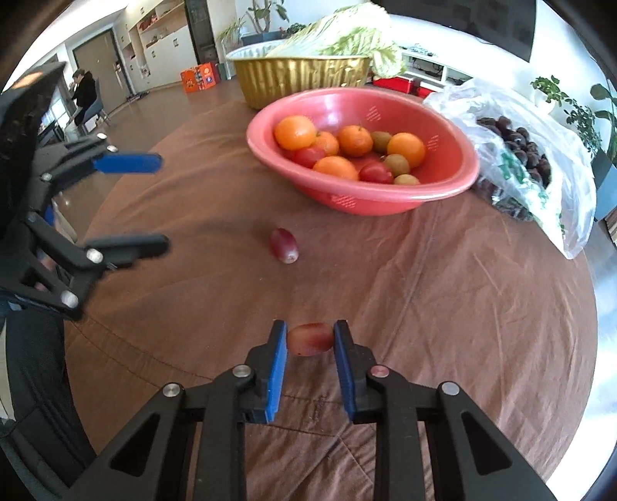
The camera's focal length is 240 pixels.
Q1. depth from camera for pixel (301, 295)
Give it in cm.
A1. 15.3 cm

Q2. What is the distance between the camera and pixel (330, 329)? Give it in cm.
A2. 11.9 cm

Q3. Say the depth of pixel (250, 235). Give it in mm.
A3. 179 mm

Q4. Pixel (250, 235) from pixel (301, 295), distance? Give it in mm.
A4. 65 mm

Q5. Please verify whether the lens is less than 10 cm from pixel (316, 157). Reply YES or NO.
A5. NO

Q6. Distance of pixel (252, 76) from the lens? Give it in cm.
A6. 24.1 cm

